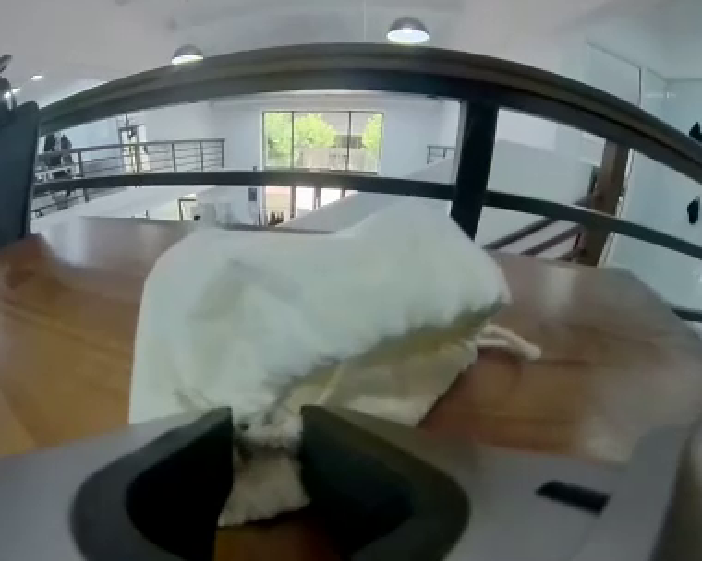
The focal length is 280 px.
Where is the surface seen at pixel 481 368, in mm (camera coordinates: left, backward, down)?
(-86, -181, 56)

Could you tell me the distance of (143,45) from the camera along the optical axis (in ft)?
9.131

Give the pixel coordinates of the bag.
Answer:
(309,312)

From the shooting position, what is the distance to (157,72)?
0.364 m

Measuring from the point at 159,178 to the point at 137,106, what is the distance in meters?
0.166

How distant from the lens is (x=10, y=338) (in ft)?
0.354

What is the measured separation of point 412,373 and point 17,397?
224 millimetres

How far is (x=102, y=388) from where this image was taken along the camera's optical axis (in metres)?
0.110

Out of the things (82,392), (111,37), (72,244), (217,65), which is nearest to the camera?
(82,392)

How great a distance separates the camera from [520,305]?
0.268 metres

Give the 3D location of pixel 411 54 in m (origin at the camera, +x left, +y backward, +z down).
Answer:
(-0.114, -0.374, -0.343)

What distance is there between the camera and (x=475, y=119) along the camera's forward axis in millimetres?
442

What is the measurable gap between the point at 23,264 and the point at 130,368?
30.1 cm

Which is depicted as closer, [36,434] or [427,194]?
[36,434]

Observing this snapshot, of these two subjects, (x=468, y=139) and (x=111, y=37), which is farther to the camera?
(x=111, y=37)

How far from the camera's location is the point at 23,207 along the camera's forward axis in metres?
0.294

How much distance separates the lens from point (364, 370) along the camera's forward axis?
0.125 m

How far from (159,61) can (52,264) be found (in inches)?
220.85
